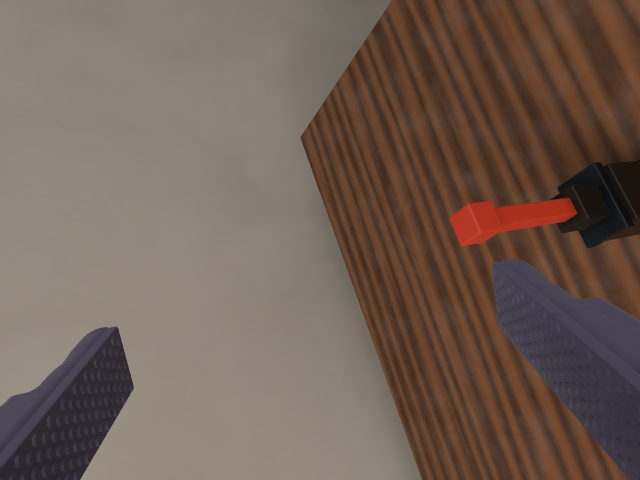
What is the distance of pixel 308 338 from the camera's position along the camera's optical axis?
4.171 feet

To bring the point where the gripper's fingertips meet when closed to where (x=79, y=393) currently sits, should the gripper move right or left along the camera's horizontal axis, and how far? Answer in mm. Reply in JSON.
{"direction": "left", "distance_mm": 64}

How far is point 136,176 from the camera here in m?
1.269

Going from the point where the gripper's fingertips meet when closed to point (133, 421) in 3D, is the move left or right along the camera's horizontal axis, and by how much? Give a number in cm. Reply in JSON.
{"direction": "left", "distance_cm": 32.8}

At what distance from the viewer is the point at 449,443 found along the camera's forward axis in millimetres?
968

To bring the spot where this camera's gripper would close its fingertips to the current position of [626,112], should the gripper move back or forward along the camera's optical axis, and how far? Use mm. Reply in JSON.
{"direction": "forward", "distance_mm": 436}

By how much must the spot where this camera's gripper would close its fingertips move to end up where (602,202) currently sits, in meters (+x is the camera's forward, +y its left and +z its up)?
(0.355, -0.270, 0.065)

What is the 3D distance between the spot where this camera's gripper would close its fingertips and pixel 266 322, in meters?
1.056

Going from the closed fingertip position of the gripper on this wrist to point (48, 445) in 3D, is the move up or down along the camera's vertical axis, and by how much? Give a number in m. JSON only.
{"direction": "down", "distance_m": 0.020}

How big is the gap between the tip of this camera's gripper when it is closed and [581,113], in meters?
0.598

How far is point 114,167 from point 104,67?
26.4cm

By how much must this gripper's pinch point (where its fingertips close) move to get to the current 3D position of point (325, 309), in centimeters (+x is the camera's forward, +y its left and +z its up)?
(111.3, -1.6, -12.4)

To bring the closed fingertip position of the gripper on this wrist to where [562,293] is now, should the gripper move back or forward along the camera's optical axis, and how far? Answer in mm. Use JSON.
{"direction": "back", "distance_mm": 42}

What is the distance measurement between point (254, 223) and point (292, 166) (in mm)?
200

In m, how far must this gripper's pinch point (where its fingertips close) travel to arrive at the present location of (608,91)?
0.586

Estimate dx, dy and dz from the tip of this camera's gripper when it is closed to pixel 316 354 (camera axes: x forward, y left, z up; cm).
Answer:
(105.7, 0.4, -21.3)

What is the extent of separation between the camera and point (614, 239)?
672 mm

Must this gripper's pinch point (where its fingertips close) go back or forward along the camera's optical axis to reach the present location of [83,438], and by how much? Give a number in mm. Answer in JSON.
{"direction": "back", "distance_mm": 41}

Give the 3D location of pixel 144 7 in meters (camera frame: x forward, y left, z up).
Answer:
(1.478, 0.436, 0.577)

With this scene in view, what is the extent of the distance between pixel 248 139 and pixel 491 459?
89.8 centimetres
